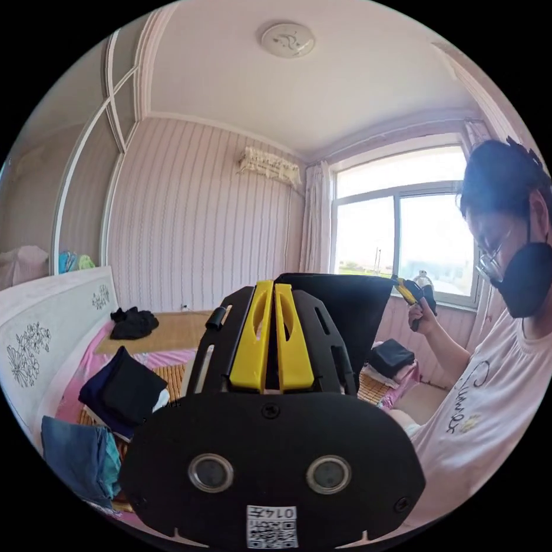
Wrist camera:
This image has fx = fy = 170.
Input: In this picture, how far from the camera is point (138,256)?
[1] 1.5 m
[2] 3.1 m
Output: 1
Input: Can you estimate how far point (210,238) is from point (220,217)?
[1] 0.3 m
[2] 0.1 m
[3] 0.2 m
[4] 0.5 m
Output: 1
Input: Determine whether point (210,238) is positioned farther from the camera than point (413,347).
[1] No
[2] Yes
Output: 2
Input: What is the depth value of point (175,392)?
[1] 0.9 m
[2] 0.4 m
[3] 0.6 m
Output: 3
